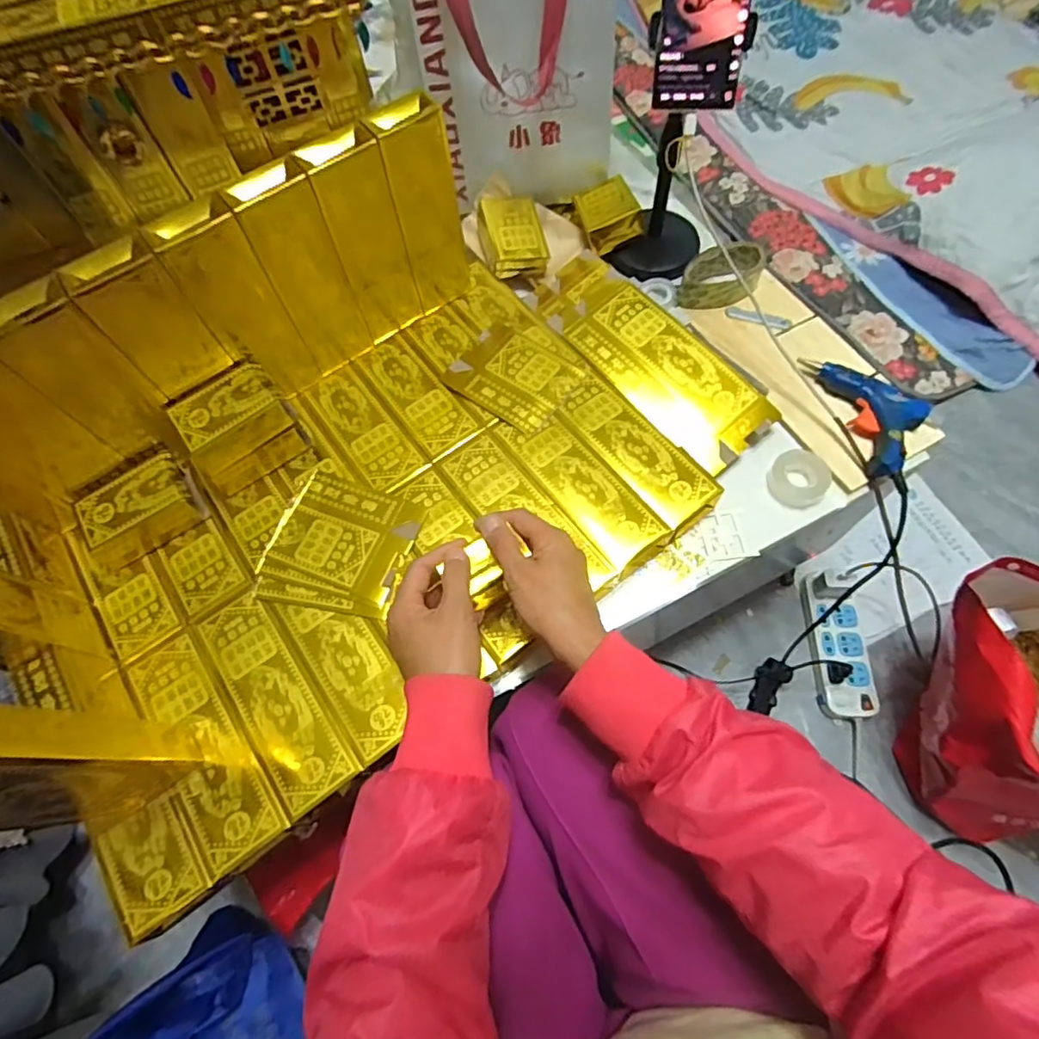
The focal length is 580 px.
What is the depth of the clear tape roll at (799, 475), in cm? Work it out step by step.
Edges: (766, 478), (832, 479)
Real span ≈ 6.4 cm
Span in the image = sqrt((832 - 766)^2 + (479 - 478)^2) = 66 px
Distance = focal length * real span / span in the image = 580 * 6.4 / 66 = 56.2 cm
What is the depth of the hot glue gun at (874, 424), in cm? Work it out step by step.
Edges: (799, 362), (924, 422)
Real span ≈ 13.8 cm
Span in the image = sqrt((924 - 799)^2 + (422 - 362)^2) = 139 px
Distance = focal length * real span / span in the image = 580 * 13.8 / 139 = 57.6 cm
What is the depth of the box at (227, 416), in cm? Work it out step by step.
Edges: (181, 445), (275, 389)
Real span ≈ 10.4 cm
Span in the image = sqrt((275 - 181)^2 + (445 - 389)^2) = 109 px
Distance = focal length * real span / span in the image = 580 * 10.4 / 109 = 55.3 cm
